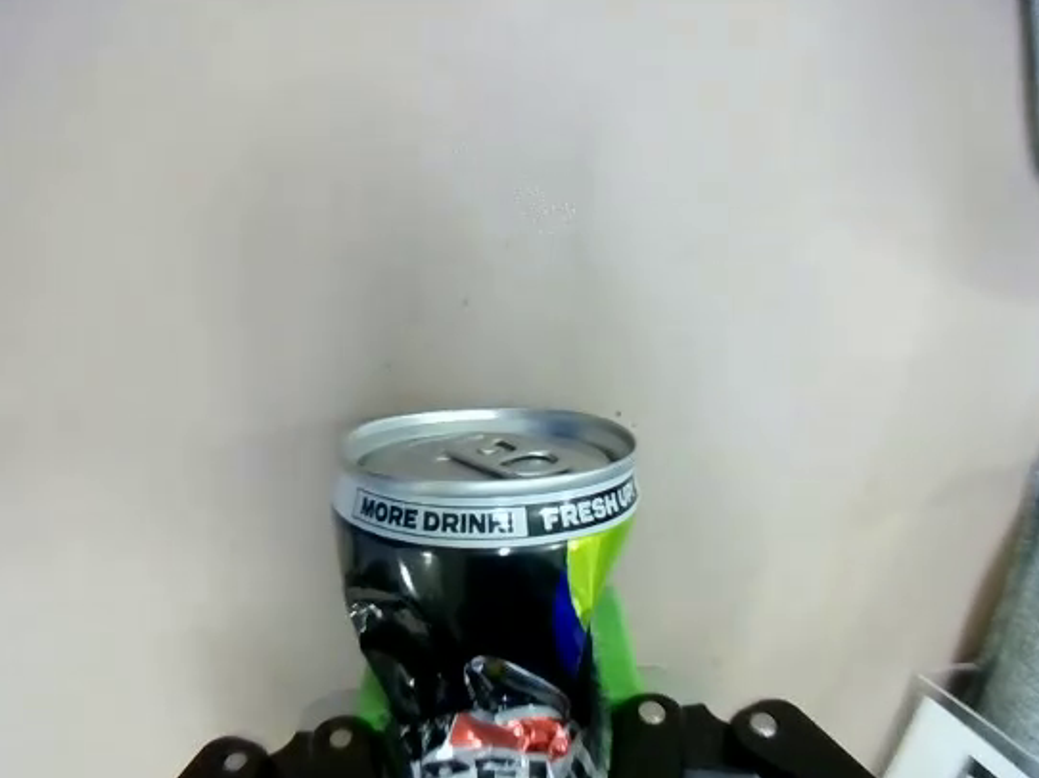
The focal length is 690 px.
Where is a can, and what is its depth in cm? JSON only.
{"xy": [480, 520], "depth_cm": 10.3}
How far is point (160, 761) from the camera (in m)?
0.196
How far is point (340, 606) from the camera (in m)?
0.177
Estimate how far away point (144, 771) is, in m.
0.197
